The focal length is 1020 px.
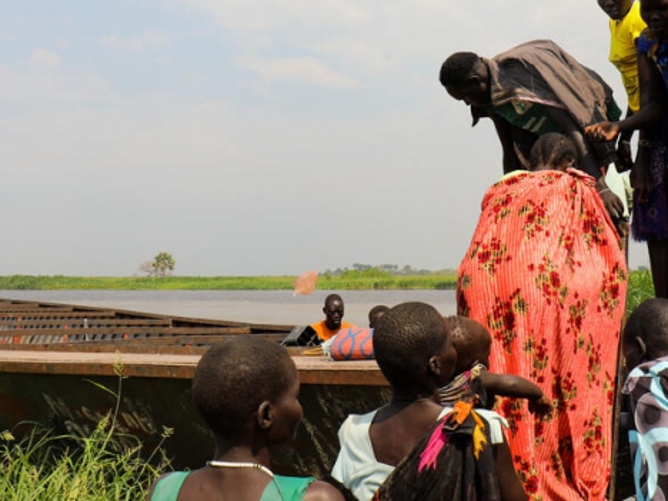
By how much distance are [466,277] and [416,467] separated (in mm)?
1090

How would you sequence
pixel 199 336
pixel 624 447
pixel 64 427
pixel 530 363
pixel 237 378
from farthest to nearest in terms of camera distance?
pixel 199 336 > pixel 64 427 > pixel 624 447 > pixel 530 363 > pixel 237 378

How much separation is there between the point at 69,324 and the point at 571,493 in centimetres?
784

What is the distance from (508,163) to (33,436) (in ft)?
8.14

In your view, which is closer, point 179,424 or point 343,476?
point 343,476

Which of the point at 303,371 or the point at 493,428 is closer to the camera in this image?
the point at 493,428

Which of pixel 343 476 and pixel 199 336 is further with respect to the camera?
pixel 199 336

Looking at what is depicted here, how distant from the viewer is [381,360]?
2.20 m

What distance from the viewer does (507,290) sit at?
3.01 meters

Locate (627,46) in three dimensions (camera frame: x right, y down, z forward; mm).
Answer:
(1161, -808, 3927)

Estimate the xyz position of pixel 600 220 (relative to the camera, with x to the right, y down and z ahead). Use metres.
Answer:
(0.82, -0.09, 3.10)

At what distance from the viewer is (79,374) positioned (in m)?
4.19

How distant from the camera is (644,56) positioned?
3.64m

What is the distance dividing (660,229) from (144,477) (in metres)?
2.28

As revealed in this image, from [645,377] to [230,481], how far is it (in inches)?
34.1

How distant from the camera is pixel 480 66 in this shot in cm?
397

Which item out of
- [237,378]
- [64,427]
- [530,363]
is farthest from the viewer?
[64,427]

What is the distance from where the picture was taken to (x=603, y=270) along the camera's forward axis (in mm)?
3054

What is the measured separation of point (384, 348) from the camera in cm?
219

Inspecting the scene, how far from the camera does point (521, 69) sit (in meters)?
3.99

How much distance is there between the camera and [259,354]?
2.00 meters

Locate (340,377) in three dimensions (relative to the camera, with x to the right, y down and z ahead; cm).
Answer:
(2, 41, 332)

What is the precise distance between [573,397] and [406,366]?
0.96m
